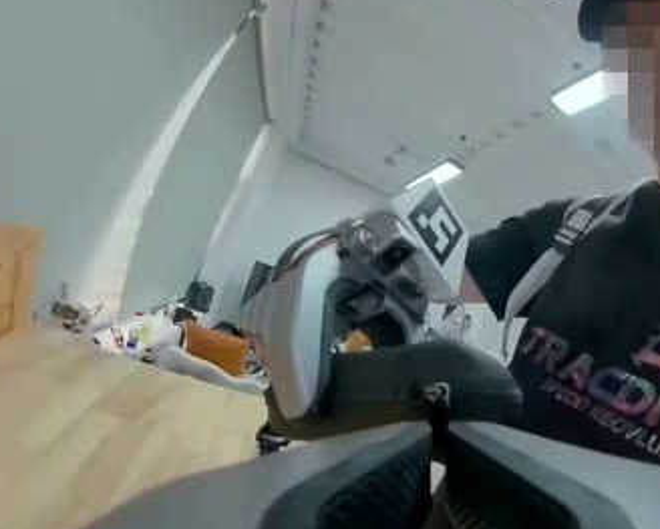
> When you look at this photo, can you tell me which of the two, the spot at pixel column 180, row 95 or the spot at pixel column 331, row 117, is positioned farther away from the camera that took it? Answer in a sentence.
Between the spot at pixel column 180, row 95 and the spot at pixel column 331, row 117, the more distant from the lens is the spot at pixel column 331, row 117.
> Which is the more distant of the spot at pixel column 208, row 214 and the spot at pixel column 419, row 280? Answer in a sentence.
Between the spot at pixel column 208, row 214 and the spot at pixel column 419, row 280, the one lying at greater depth is the spot at pixel column 208, row 214.
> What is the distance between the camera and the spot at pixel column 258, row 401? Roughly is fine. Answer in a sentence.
Measured from the camera, the spot at pixel column 258, row 401 is 91 centimetres away.
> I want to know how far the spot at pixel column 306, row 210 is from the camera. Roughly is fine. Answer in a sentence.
In this image, the depth of the spot at pixel column 306, row 210 is roughly 440 centimetres.
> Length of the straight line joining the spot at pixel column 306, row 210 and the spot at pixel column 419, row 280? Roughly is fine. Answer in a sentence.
The direct distance between the spot at pixel column 306, row 210 and the spot at pixel column 419, row 280 works out to 426 centimetres.
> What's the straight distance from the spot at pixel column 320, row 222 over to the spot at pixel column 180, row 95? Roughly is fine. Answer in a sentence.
The real-world distance between the spot at pixel column 320, row 222 and the spot at pixel column 180, row 95 is approximately 300 centimetres.
